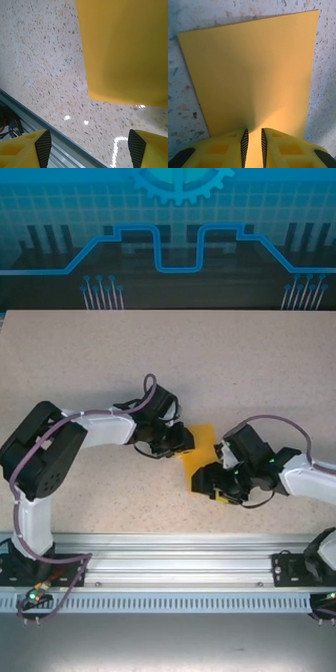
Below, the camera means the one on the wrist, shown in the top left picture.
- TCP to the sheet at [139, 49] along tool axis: 2.0 centimeters.
